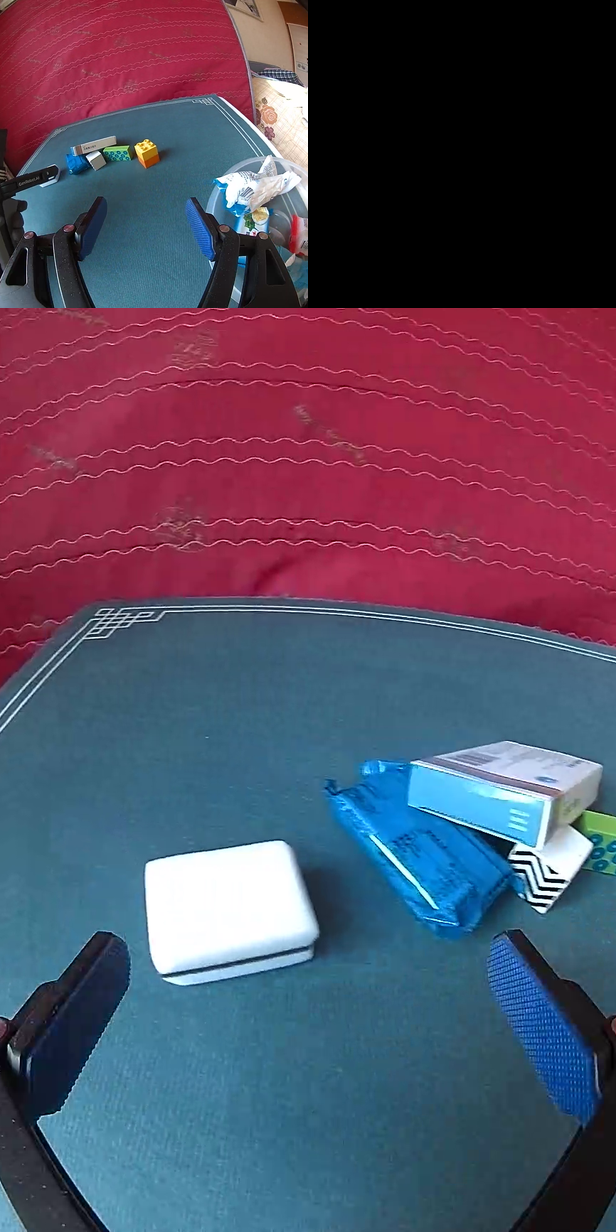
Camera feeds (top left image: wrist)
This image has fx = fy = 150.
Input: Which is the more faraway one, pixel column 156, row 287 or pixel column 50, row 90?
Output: Pixel column 50, row 90
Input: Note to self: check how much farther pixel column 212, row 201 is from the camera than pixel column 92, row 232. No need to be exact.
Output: 8 centimetres
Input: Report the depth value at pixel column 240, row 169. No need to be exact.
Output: 19 centimetres
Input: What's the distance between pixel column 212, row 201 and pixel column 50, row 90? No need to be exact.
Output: 78 centimetres
